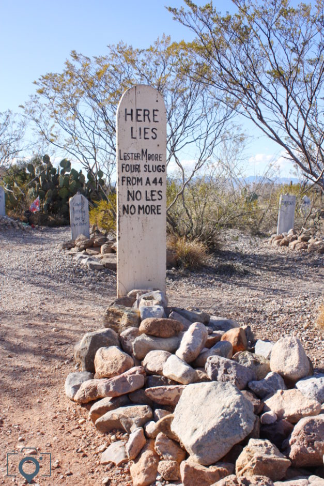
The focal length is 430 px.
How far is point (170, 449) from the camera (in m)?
2.258
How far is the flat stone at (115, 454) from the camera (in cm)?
242.8
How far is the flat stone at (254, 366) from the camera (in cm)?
293.8
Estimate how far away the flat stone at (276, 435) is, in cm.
229.9
